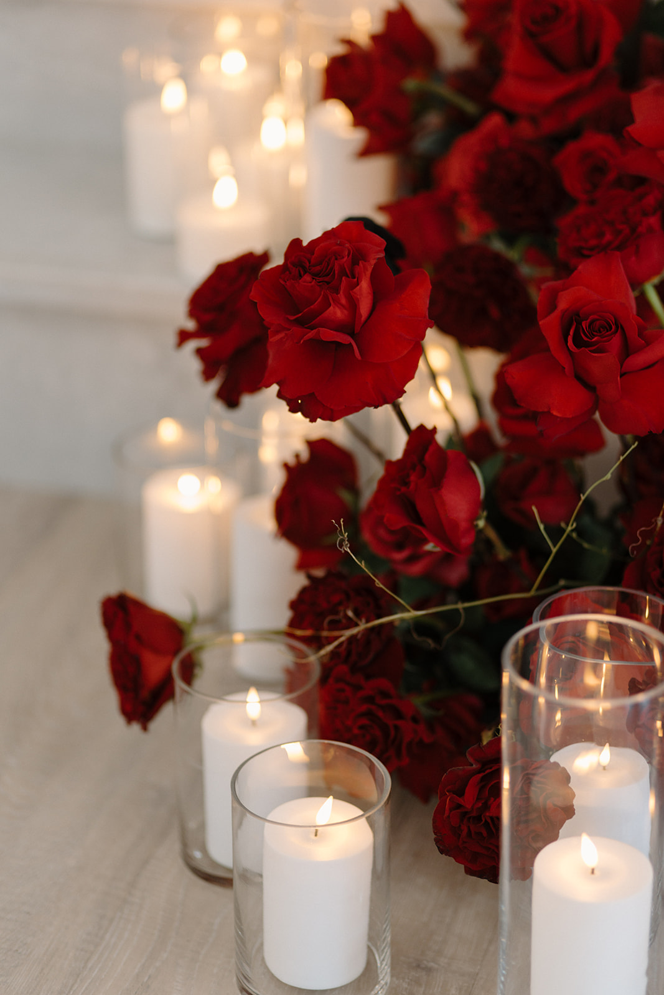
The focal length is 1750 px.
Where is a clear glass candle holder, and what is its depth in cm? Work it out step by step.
Location: (233, 729)
Edge pixels: (187, 864), (265, 633)
Size in pixels = sqrt((265 - 187)**2 + (864 - 633)**2) = 244 px
Real size ~ 16.6 cm
Depth = focal length * real size / size in pixels = 1750 * 16.6 / 244 = 119.1 cm
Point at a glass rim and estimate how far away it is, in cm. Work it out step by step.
Location: (313, 825)
Edge pixels: (231, 789), (390, 781)
Size in pixels = sqrt((390 - 231)**2 + (789 - 781)**2) = 159 px
Real size ~ 9.5 cm
Depth = focal length * real size / size in pixels = 1750 * 9.5 / 159 = 104.6 cm
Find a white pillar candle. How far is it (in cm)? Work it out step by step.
Location: (317, 893)
Edge pixels: (315, 987), (317, 798)
Size in pixels = sqrt((317 - 315)**2 + (987 - 798)**2) = 189 px
Real size ~ 11.3 cm
Depth = focal length * real size / size in pixels = 1750 * 11.3 / 189 = 104.6 cm
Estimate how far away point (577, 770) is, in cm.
96.2
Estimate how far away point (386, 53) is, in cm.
140.6
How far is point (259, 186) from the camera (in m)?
1.62
